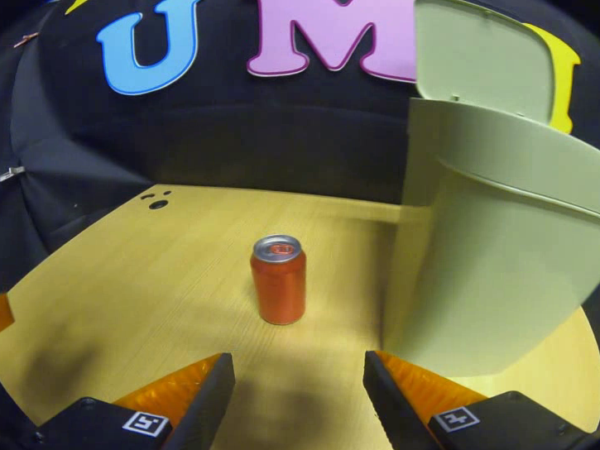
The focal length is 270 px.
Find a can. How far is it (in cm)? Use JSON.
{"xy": [279, 280], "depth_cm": 28.3}
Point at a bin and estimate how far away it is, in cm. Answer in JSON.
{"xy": [501, 263], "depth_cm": 13.2}
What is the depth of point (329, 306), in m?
0.35
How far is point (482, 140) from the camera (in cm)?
10.1
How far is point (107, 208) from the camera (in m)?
0.75
